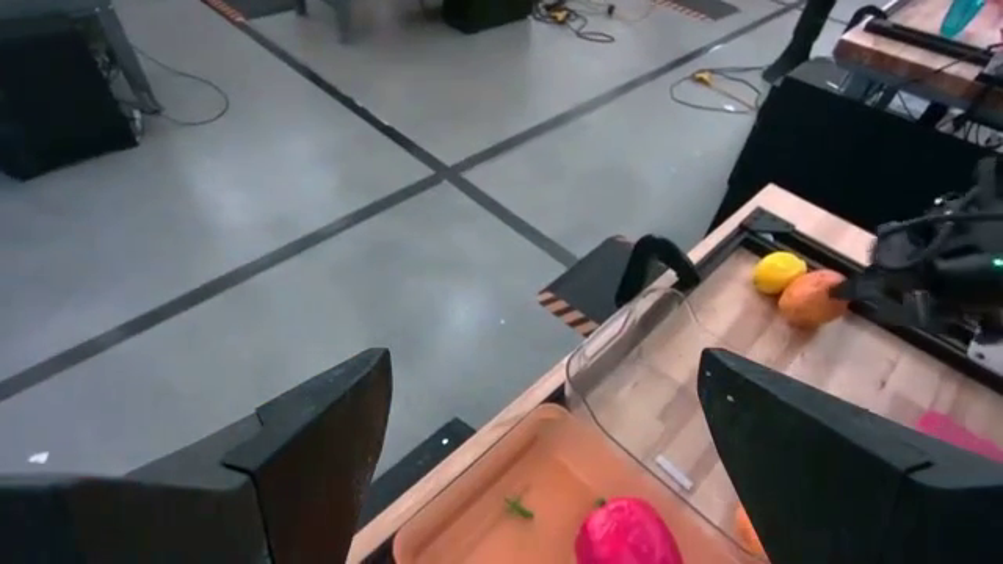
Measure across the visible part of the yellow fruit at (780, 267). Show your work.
Real size ~ 6.1 cm
Edges: (757, 287), (795, 255)
Apparent size = sqrt((795 - 757)**2 + (287 - 255)**2) = 50 px
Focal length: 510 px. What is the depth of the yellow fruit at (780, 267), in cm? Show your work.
Depth = focal length * real size / apparent size = 510 * 6.1 / 50 = 62.2 cm
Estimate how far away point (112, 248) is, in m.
1.849
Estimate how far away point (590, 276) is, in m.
1.862
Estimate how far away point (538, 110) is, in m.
2.683
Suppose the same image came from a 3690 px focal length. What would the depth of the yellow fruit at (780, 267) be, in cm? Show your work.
Depth = focal length * real size / apparent size = 3690 * 6.1 / 50 = 450.2 cm
